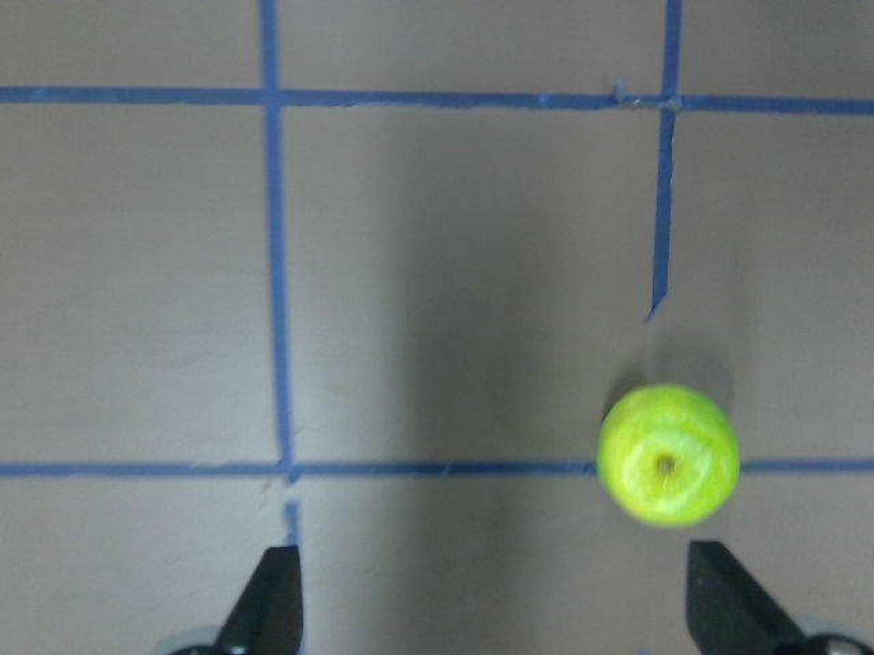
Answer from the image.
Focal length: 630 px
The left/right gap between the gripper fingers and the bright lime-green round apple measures 12 centimeters right.
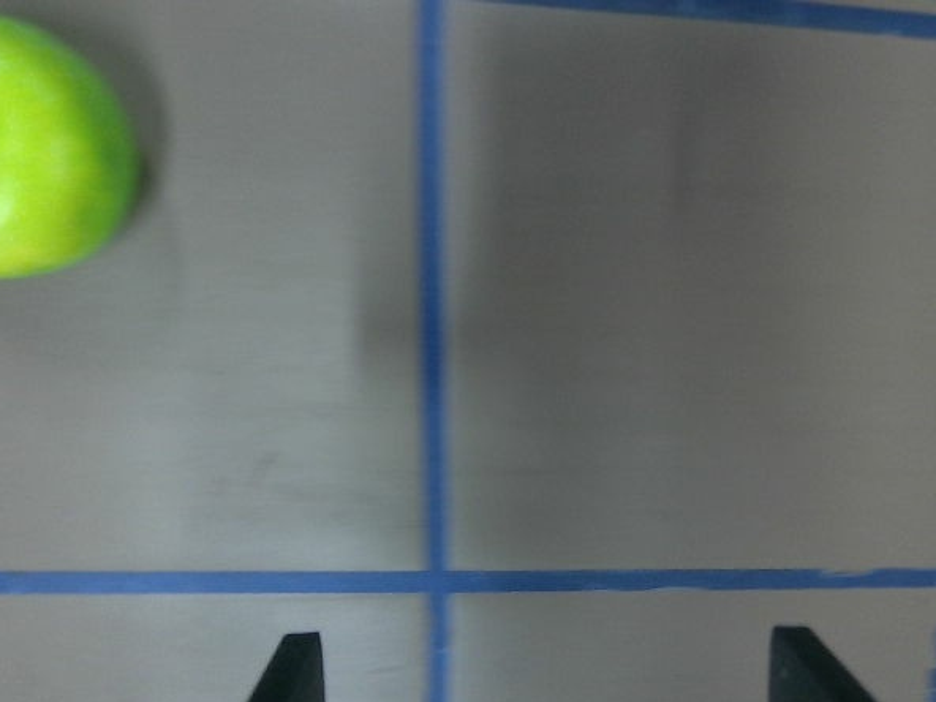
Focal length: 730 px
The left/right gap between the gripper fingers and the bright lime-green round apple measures 16 centimeters left.
